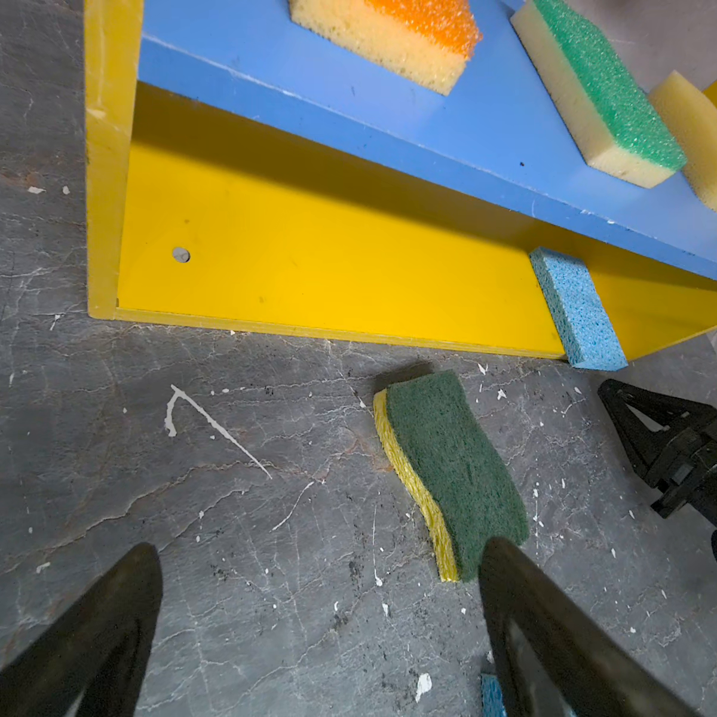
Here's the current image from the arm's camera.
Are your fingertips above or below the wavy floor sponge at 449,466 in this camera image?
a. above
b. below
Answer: b
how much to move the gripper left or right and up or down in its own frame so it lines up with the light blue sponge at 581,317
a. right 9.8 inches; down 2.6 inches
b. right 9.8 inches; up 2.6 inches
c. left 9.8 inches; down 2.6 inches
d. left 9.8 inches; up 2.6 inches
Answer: a
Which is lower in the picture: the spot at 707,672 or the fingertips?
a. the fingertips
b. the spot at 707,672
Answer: b
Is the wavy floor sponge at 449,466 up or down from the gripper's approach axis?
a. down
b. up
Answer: a
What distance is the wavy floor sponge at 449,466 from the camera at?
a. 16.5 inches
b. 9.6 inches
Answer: b
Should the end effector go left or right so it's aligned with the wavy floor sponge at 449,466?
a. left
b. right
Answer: b
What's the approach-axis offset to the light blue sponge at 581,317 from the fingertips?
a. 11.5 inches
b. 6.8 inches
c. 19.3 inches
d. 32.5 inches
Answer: a
